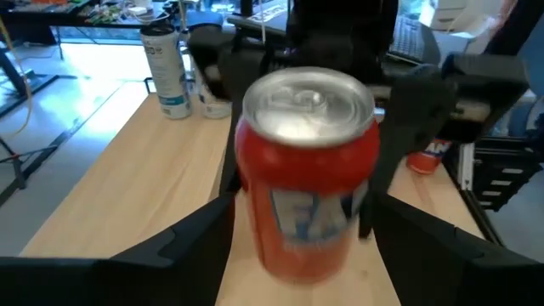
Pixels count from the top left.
**Please report the distance between the lens and the can. I need it in mm.**
102

**Edge to edge, how wide is the can? I need it in mm.**
58

